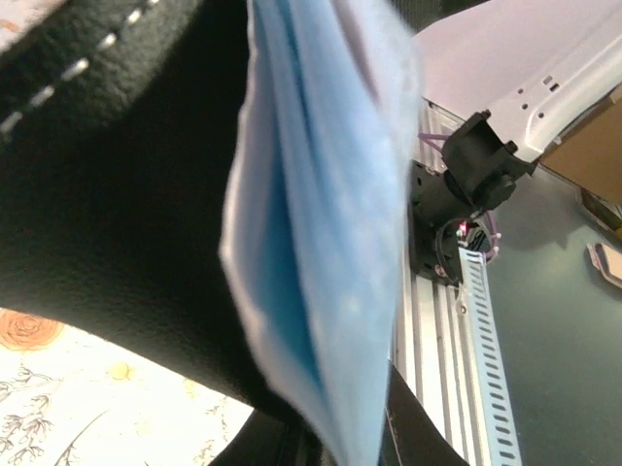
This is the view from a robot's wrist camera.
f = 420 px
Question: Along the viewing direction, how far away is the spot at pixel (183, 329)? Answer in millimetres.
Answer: The camera is 64 millimetres from the spot at pixel (183, 329).

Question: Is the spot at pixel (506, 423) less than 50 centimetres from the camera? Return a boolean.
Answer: true

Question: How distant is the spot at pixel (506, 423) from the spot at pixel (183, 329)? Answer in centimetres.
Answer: The distance is about 44.1 centimetres.

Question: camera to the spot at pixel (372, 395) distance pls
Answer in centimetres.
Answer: It's about 7.0 centimetres away.

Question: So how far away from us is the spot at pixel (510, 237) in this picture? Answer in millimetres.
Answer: Estimated at 615 millimetres.

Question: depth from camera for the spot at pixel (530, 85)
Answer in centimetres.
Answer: Roughly 39.9 centimetres from the viewpoint.

